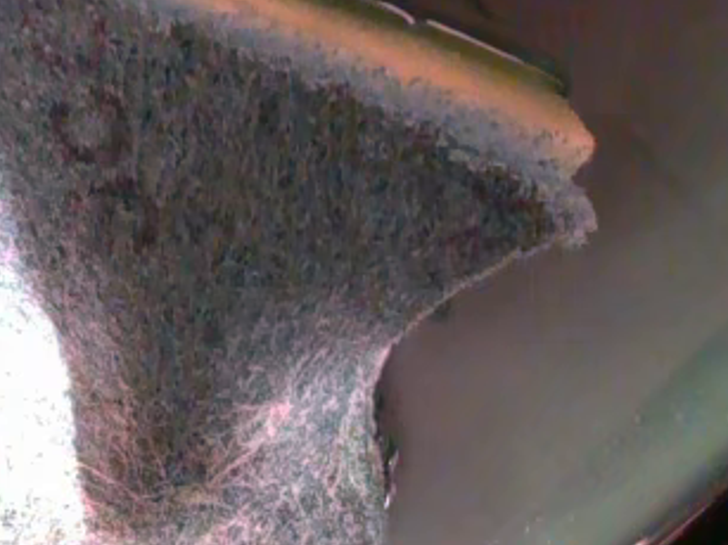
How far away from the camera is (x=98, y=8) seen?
6.5cm

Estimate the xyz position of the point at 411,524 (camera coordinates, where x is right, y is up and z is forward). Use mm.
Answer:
(9, -47, 143)

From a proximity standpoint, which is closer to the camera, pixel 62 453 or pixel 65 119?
pixel 65 119

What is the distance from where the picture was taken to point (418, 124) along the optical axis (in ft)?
0.238

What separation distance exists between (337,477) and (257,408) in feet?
0.068

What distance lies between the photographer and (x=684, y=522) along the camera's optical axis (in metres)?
0.144

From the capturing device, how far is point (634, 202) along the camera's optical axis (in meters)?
0.114

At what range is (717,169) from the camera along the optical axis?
11.3 cm

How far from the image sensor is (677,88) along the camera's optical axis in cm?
10.6

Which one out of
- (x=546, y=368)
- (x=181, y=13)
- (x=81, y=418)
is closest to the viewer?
(x=181, y=13)

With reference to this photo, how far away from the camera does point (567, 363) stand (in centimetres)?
12.8

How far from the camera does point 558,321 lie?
123 mm

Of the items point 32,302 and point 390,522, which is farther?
point 390,522

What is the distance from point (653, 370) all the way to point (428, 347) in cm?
3.8

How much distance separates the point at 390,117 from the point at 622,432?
0.087m

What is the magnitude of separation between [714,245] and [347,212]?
0.069 metres

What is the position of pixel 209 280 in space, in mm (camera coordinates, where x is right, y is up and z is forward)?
(-16, -1, 79)

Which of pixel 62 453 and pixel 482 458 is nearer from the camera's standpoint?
pixel 62 453

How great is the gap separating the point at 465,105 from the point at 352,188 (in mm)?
13

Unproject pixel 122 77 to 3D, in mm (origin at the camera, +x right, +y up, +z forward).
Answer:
(-22, 17, 68)

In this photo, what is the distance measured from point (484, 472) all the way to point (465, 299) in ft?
0.122

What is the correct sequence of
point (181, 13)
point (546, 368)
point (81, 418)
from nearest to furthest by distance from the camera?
point (181, 13) < point (81, 418) < point (546, 368)

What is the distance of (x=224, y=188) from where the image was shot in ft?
0.242
